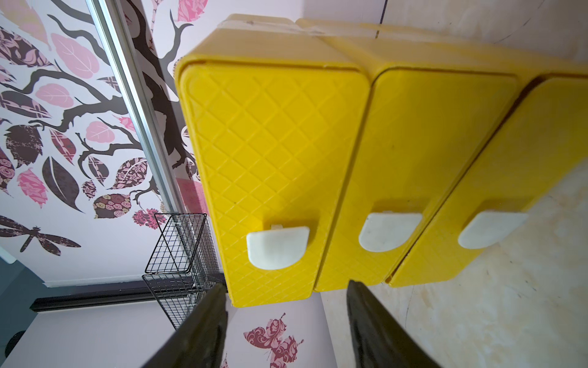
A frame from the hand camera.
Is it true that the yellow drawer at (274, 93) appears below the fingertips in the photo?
no
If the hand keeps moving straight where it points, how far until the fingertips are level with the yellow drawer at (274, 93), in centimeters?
1.9 cm
